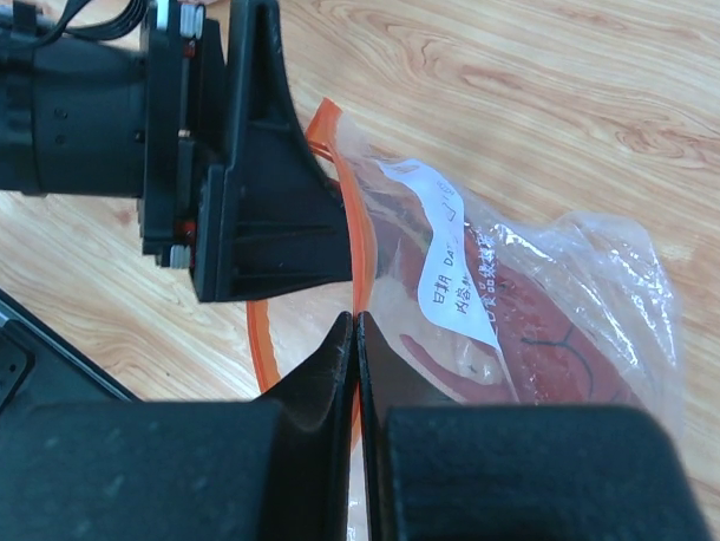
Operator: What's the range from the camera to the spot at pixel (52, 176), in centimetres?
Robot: About 15.3 cm
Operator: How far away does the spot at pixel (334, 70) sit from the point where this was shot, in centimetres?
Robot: About 39.4 cm
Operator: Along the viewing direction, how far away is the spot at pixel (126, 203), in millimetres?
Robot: About 409 mm
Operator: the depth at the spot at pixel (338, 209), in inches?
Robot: About 7.2 in
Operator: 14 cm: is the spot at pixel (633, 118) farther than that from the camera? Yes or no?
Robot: Yes
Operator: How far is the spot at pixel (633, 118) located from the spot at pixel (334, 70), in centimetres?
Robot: About 24.0 cm
